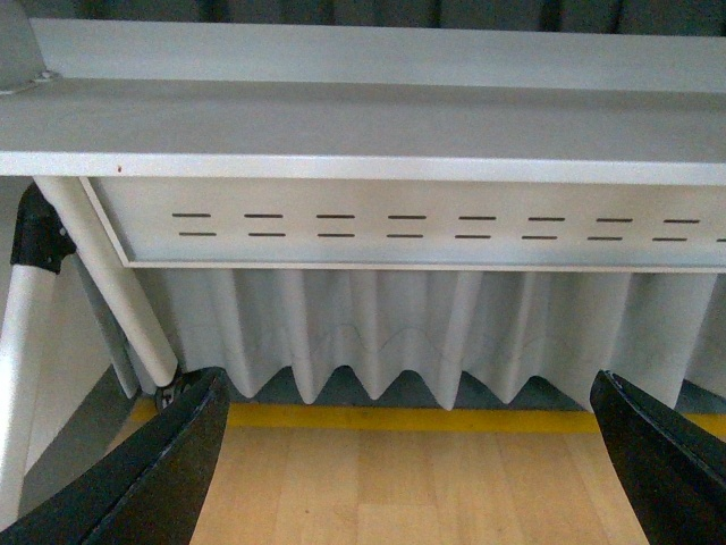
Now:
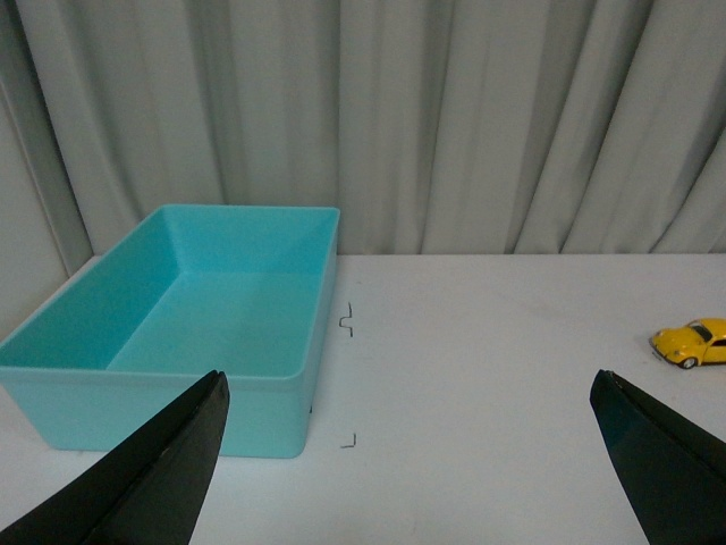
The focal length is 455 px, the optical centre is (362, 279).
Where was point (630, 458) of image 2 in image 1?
on the gripper
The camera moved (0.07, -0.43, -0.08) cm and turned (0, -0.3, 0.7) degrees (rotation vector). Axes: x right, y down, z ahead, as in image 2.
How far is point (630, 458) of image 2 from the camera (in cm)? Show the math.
Same point in image 1: it moves with the camera, so can't triangulate
Depth by eye ≈ 8.8 cm
